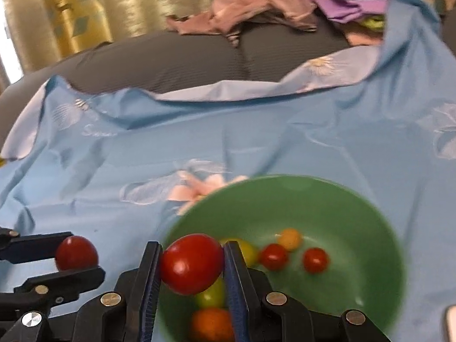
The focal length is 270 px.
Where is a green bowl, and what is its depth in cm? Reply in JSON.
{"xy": [365, 275], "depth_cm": 20.0}
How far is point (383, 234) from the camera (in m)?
0.182
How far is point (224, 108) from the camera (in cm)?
58.8
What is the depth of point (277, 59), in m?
0.545
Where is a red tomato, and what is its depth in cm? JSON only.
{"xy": [192, 262], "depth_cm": 10.8}
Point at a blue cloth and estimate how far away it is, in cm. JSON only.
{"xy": [413, 136], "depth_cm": 38.6}
